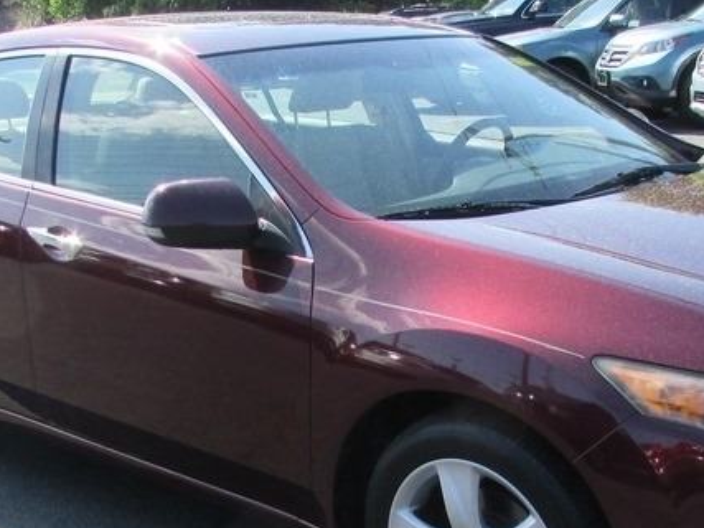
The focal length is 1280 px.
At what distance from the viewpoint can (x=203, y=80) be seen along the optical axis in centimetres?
367

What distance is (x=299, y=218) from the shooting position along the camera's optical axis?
10.8ft

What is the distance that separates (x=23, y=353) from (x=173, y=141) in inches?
36.6

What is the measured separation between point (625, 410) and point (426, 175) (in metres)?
1.14

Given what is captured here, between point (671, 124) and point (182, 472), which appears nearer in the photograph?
point (182, 472)

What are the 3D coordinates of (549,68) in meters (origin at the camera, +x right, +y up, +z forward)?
(0.71, 0.70, 4.67)

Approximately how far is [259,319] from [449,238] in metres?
0.55

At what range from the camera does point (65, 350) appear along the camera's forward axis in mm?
3938

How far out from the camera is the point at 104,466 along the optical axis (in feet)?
14.5

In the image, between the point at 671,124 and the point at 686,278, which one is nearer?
the point at 686,278

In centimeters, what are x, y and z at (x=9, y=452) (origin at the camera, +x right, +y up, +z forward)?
(-130, -72, 489)

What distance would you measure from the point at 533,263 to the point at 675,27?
11.4 metres

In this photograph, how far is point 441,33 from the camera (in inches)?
174

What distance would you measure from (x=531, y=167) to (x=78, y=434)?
5.35 ft

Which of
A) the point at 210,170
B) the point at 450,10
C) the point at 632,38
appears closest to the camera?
the point at 210,170

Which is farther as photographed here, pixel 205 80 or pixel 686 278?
pixel 205 80

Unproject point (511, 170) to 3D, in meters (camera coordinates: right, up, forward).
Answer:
(0.45, 0.26, 3.64)

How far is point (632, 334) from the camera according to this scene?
2.68m

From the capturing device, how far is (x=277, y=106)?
11.8 ft

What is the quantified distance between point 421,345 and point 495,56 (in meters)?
1.71

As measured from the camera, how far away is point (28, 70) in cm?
433

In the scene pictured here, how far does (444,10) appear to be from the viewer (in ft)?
82.0

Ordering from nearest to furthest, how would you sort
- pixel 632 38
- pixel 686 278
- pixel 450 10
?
pixel 686 278 < pixel 632 38 < pixel 450 10
